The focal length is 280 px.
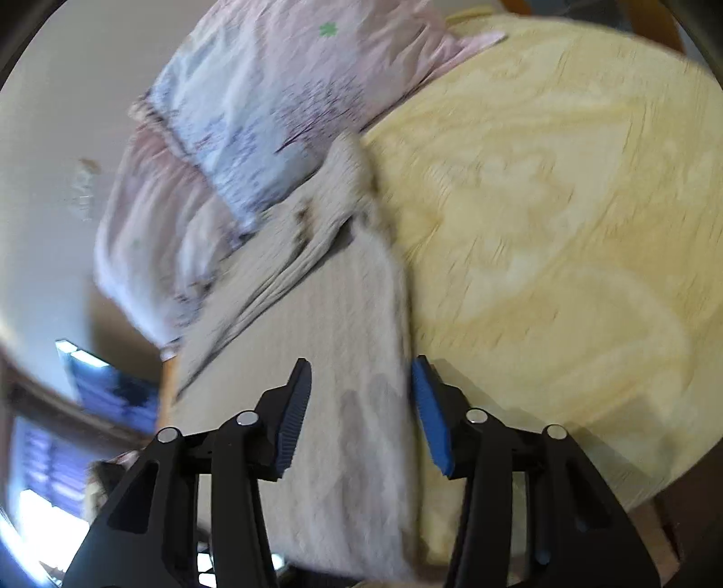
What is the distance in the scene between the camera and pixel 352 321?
0.161m

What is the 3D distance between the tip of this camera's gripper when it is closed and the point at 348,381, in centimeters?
1.7

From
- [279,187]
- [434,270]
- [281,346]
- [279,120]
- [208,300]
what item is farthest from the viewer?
[208,300]

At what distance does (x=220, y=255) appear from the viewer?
45.4cm

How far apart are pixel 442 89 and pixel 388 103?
0.245 ft

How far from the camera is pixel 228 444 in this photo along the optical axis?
6.4 centimetres

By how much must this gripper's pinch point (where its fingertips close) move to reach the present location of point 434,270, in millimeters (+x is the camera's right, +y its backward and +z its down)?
(38, -14, -49)

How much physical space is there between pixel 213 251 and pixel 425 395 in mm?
467

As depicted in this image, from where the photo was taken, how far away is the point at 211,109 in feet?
0.969

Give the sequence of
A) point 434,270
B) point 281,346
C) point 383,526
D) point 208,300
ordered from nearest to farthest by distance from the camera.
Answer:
point 383,526, point 434,270, point 281,346, point 208,300

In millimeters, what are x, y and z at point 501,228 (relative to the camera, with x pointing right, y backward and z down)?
(68, -120, -32)

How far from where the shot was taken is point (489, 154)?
14.6cm

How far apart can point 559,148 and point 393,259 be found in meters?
0.119

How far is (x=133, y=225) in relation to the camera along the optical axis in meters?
0.401

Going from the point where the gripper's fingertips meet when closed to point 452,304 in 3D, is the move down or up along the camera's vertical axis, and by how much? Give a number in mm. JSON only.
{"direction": "up", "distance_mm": 32}

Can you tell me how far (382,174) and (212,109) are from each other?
29.5 centimetres

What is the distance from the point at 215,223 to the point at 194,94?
232mm

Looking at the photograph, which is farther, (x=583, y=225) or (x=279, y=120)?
(x=279, y=120)

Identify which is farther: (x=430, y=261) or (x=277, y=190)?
(x=277, y=190)

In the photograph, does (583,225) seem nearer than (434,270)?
Yes

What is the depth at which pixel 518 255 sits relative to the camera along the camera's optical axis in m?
0.109

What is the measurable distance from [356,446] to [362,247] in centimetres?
12.1

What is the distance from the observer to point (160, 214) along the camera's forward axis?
1.327 feet

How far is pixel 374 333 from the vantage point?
0.142 metres

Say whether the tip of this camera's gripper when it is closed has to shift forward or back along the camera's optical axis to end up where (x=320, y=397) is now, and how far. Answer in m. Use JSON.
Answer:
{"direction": "forward", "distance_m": 0.023}

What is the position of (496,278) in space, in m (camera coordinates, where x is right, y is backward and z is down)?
(0.060, -0.114, -0.007)

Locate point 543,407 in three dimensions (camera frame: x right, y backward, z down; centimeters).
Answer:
(6.4, -7.7, 4.0)
